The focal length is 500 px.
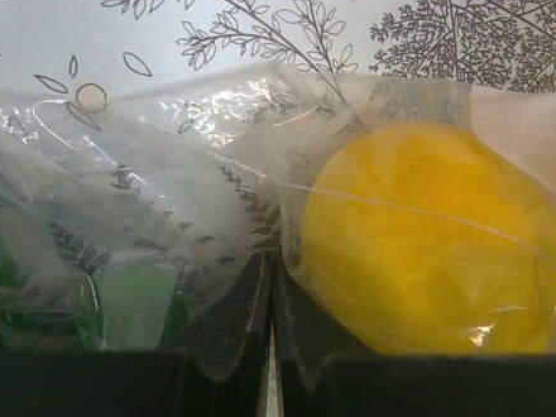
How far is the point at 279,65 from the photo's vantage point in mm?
136

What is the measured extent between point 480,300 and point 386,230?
0.099 feet

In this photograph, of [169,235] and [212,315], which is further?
[169,235]

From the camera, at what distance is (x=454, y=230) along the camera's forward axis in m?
0.127

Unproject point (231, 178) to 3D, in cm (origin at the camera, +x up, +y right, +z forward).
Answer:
(0.9, -1.3, 14.3)

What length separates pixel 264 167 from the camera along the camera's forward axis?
5.68 inches

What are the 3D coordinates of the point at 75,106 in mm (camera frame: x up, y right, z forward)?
(26, -51, 124)

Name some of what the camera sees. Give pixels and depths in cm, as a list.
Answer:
- yellow fruit [437,236]: 12.6 cm

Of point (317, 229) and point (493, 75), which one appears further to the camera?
point (493, 75)

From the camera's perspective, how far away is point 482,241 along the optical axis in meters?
0.129

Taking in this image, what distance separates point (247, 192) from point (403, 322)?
57 mm

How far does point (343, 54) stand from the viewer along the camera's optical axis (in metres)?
0.141

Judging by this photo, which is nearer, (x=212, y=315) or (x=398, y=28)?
(x=212, y=315)

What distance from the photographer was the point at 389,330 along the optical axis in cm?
12.4

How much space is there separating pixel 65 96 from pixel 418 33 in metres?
0.100

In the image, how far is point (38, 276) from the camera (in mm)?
134

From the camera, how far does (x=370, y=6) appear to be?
0.454 feet

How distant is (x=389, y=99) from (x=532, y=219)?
0.053 meters
